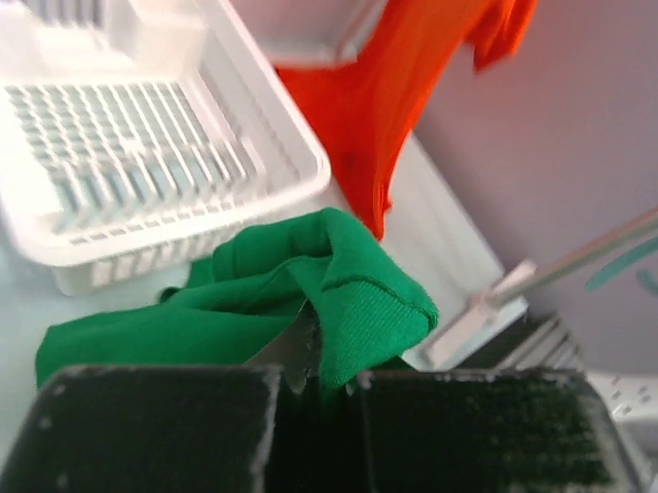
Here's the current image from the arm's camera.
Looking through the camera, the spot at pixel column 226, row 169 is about 55.9 centimetres away.
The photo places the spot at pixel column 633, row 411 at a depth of 46.2 centimetres.
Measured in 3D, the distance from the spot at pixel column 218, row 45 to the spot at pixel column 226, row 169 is 17.3 centimetres.
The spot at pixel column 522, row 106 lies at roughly 74.4 centimetres from the camera.
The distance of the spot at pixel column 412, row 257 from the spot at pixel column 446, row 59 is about 32.1 centimetres.
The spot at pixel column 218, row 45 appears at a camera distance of 55.4 centimetres.
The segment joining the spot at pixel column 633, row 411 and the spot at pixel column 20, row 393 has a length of 64.1 centimetres.
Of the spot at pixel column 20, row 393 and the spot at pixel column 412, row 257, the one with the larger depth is the spot at pixel column 412, row 257.
